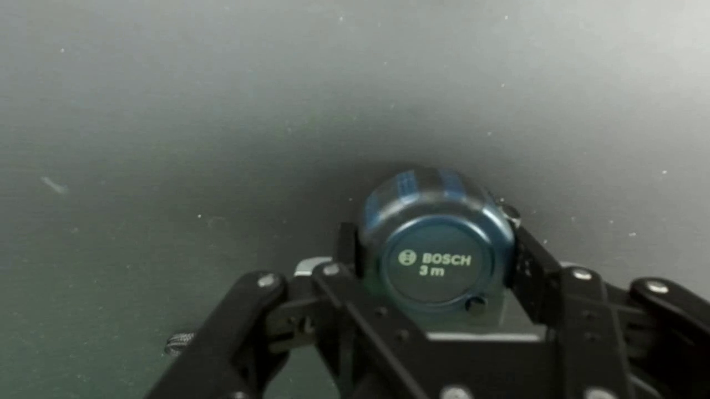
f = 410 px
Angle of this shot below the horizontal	69 degrees
